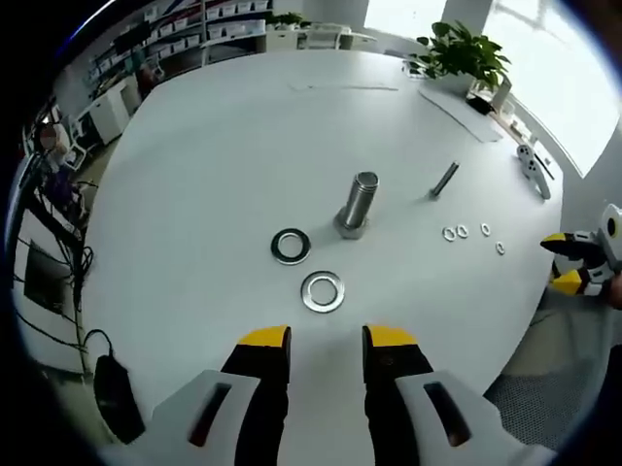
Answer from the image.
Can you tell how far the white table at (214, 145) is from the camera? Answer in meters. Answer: The depth is 0.250 m.
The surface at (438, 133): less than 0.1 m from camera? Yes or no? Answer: No.
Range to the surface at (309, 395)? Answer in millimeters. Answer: It's about 126 mm away.
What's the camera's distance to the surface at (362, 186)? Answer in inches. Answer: It's roughly 5.6 in from the lens.
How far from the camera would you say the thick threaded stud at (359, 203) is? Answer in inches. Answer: About 6.2 in.
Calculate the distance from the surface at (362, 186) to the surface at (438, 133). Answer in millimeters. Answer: roughly 333 mm
